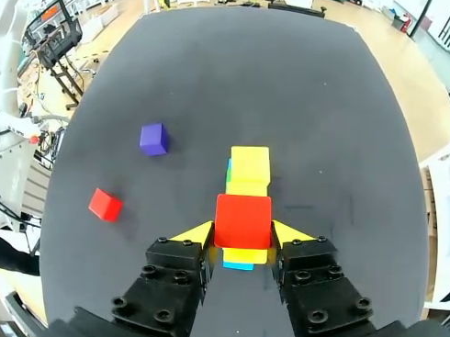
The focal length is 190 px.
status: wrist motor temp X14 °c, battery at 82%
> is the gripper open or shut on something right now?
closed on a red block
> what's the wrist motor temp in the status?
the wrist motor temp is X14 °c.
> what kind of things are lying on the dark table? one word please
blocks
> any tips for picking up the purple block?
grip it by opposite sides
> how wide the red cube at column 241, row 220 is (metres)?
0.031 m
